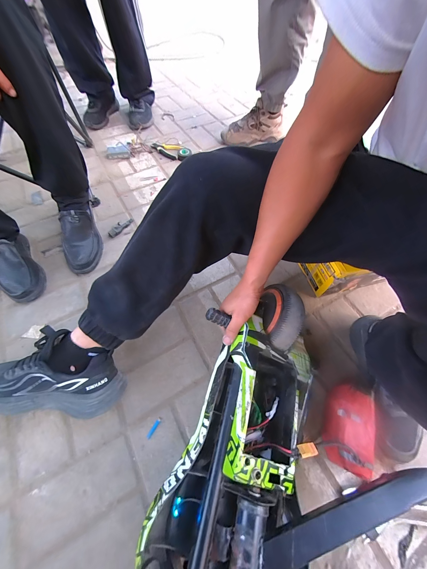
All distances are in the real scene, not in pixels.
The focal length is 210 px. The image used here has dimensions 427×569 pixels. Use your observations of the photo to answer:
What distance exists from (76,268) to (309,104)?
0.60m

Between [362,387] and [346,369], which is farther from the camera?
[346,369]

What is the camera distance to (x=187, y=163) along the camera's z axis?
0.34 m

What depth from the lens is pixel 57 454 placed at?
0.40m

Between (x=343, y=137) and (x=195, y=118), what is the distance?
1.04 meters

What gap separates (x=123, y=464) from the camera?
15.47 inches

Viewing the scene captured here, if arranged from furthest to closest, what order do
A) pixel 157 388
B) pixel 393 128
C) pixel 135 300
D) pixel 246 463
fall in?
pixel 157 388 → pixel 135 300 → pixel 246 463 → pixel 393 128

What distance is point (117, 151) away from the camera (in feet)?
2.78

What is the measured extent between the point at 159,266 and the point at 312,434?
440 millimetres

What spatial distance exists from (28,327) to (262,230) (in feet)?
1.94

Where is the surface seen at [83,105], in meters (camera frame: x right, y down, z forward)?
(-0.638, -0.880, 1.042)

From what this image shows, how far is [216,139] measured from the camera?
3.136 ft

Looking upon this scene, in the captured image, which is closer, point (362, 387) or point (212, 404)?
point (212, 404)

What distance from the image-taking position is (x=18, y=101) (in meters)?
0.39

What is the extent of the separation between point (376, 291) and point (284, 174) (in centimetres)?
47.3

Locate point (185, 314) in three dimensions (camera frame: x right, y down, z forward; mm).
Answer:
(-72, 77, 541)

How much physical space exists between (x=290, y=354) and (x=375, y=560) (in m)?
0.33

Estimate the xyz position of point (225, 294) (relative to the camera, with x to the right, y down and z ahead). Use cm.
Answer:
(3.2, 2.7, 57.0)

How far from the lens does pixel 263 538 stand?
26.0 cm

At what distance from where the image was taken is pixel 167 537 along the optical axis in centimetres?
28.0

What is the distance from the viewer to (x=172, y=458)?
39.6 centimetres

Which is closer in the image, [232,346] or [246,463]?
[246,463]

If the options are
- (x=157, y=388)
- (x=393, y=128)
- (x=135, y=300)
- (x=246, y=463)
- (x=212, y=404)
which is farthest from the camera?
(x=157, y=388)
